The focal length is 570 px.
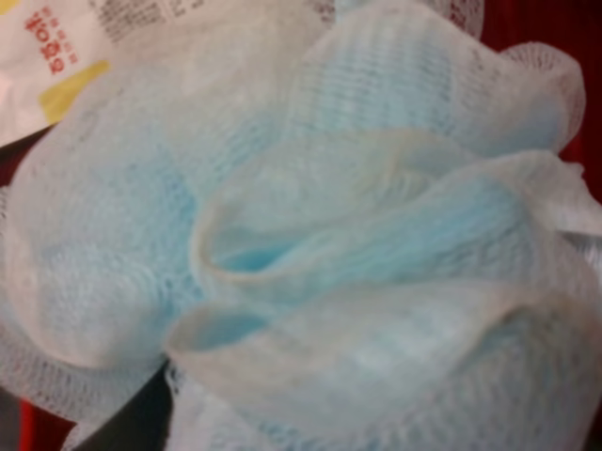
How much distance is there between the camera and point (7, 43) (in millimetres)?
256

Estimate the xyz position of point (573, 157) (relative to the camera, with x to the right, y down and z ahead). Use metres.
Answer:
(0.107, -0.027, 0.230)

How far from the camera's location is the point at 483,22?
8.98 inches

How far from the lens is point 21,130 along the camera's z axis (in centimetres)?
26.3

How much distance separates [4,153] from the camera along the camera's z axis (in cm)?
26.4

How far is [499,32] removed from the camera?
22.8 centimetres

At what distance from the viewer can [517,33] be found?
0.227 metres

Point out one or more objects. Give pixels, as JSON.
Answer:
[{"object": "pouf", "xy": [310, 244]}]

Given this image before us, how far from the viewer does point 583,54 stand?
0.734 feet

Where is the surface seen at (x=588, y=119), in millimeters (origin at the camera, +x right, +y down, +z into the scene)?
(112, -42, 227)

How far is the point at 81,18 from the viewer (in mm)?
249
